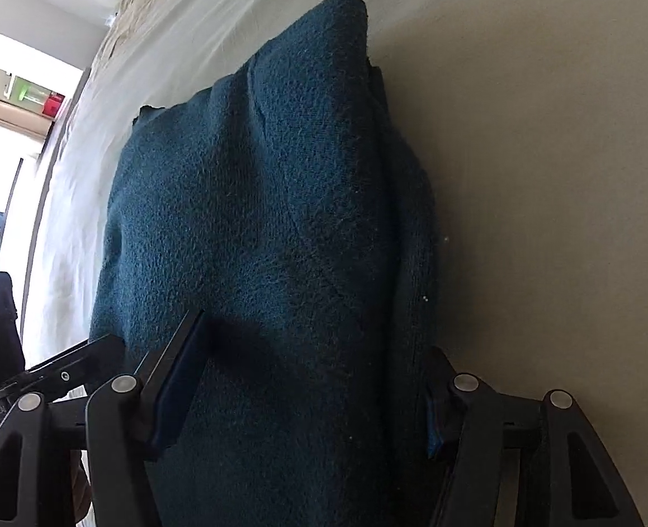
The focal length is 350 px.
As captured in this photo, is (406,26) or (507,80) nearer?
(507,80)

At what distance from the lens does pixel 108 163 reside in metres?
0.392

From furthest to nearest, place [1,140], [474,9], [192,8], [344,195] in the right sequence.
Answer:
[1,140] > [192,8] > [474,9] > [344,195]

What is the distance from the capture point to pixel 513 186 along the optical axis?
107 mm

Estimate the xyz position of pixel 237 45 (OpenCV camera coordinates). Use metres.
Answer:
(-0.071, -0.182, 0.243)

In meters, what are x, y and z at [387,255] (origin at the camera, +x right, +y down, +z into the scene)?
(0.018, -0.002, 0.098)

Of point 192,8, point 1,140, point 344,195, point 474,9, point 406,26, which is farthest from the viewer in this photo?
point 1,140

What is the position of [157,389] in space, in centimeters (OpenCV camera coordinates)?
(-3.9, 3.2, 7.4)

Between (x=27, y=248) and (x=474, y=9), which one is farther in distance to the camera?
(x=27, y=248)

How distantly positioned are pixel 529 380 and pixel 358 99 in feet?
0.351

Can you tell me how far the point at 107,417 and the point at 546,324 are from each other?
123mm

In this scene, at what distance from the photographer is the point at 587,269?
0.289 feet

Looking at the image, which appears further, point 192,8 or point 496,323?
point 192,8

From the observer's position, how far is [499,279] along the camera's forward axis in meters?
0.106

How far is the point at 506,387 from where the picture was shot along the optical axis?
9.8 cm

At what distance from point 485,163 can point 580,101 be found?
1.89 inches

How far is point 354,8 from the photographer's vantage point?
112 millimetres

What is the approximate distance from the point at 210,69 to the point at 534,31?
0.860ft

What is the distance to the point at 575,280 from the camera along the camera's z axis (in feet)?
0.296

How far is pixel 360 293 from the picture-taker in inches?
3.80

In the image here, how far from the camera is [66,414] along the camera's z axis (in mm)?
60

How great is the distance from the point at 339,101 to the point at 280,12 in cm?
18.6

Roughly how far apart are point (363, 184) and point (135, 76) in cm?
53.0
